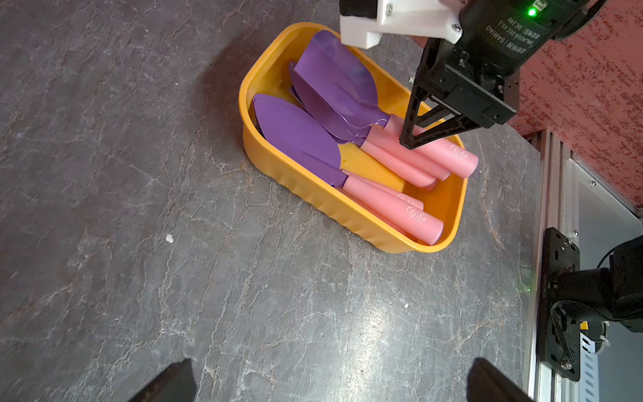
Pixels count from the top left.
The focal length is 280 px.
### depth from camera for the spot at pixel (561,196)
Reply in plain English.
About 497 mm from the camera.

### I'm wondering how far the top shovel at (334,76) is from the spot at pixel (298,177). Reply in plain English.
About 106 mm.

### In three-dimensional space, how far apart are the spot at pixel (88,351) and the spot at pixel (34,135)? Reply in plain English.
~166 mm

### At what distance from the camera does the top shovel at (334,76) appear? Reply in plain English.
Estimated at 286 mm.

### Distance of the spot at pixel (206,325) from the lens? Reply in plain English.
Somewhere near 233 mm.

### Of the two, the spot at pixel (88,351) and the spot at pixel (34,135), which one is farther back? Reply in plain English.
The spot at pixel (34,135), by depth.

